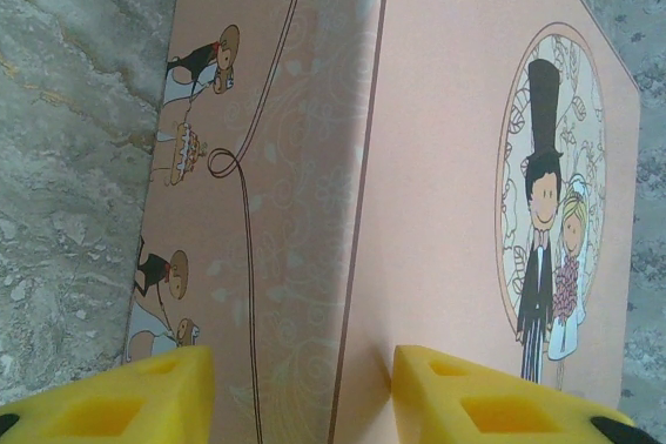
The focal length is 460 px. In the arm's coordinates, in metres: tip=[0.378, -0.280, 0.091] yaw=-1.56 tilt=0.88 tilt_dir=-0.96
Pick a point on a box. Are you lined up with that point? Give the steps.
Box: at (372, 71)
Spot straight below the gripper: (302, 371)
Error right in the picture ≈ 0.009 m
Error up in the picture ≈ 0.060 m
Picture right, in the arm's axes = (cos(yaw), sin(yaw)) = (cos(-1.56), sin(-1.56)) = (0.011, -1.000)
Picture up, in the arm's axes = (-sin(yaw), cos(yaw)) = (1.000, 0.011)
Move = error right × picture right + error up × picture up = 0.009 × (0.011, -1.000) + 0.060 × (1.000, 0.011) = (0.060, -0.008) m
Target = tip + move = (0.378, -0.280) + (0.060, -0.008) = (0.438, -0.288) m
Length of the move = √(0.060² + (-0.008)²) = 0.061 m
Lined up (within 0.02 m)? 0.061 ≥ 0.02, so no
